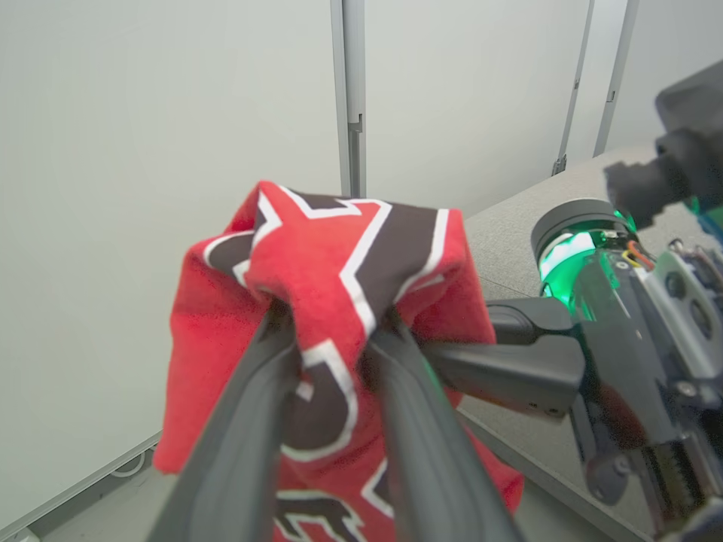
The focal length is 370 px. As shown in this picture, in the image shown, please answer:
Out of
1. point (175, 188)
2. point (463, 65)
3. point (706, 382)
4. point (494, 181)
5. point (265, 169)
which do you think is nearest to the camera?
point (706, 382)

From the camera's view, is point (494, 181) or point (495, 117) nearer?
point (495, 117)

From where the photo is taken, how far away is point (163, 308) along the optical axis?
530 mm

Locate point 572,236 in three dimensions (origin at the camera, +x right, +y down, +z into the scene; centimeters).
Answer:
(8.7, -1.4, 15.7)

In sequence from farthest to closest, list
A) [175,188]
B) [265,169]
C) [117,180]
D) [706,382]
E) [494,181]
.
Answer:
[494,181]
[265,169]
[175,188]
[117,180]
[706,382]

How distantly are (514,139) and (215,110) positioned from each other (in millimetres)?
985

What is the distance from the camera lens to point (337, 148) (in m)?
0.669

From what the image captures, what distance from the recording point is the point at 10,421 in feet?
1.415

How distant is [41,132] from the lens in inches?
14.32

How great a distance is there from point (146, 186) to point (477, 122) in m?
0.836

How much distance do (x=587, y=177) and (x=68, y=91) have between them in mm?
870

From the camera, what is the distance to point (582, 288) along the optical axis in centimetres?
13.8

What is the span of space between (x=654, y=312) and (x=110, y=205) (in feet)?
1.705

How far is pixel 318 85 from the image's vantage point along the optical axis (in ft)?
1.949

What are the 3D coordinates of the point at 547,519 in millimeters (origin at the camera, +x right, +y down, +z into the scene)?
(265, 355, 540)

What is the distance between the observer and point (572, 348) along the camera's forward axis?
0.122 meters

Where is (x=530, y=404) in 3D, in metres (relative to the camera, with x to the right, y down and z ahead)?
(0.052, 0.041, 0.117)

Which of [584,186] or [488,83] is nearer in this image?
[584,186]

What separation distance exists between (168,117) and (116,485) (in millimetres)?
599

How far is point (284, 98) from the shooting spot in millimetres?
557

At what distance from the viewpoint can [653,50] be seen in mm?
1123

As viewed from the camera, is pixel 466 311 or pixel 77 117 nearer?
pixel 466 311

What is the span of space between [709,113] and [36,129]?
52.2 cm
